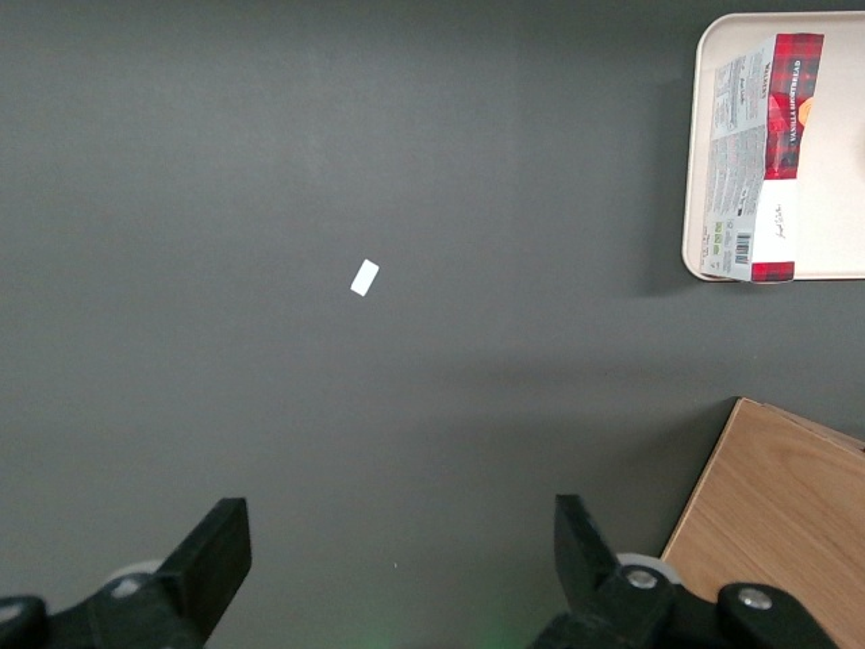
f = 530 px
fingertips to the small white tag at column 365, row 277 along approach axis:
17 inches
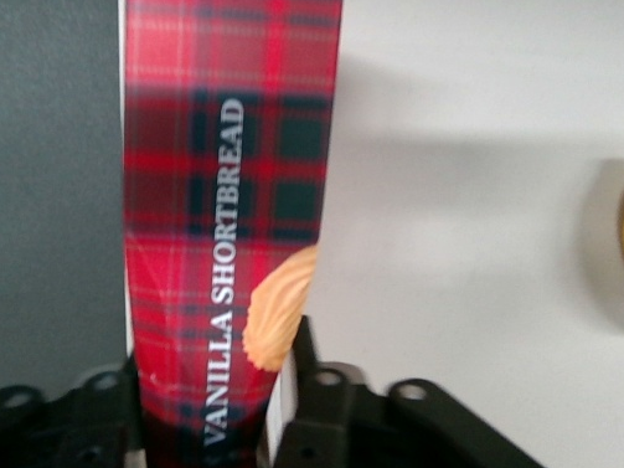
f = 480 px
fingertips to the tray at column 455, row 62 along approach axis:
2 inches
